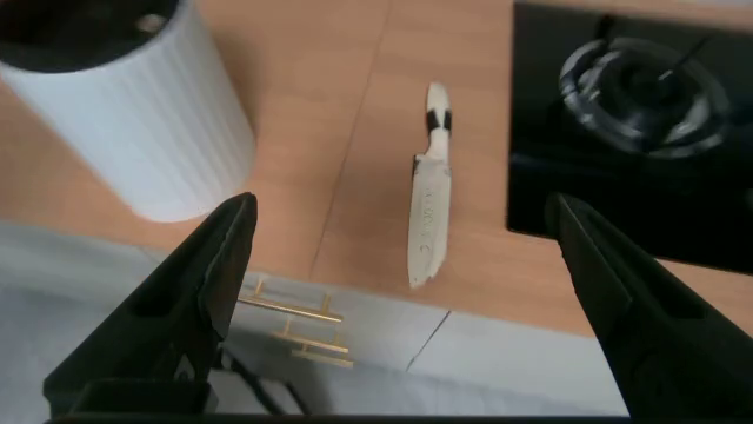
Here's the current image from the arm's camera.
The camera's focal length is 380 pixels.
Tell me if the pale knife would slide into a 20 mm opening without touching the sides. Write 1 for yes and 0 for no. 0
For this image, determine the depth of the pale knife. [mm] 429
